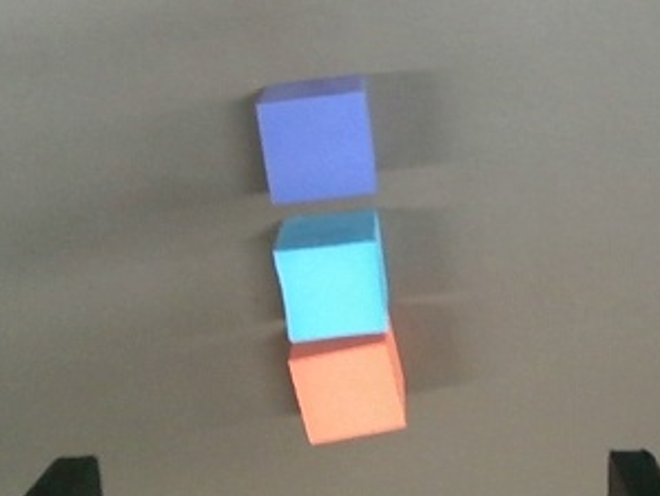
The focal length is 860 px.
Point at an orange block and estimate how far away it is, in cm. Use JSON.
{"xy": [351, 388], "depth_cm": 53.0}
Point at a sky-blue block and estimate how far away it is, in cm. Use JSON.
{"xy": [331, 266], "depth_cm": 50.7}
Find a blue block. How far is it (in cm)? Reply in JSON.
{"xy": [315, 129], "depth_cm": 48.3}
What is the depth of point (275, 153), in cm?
48.6
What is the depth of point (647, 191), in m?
0.563
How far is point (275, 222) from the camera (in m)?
0.562
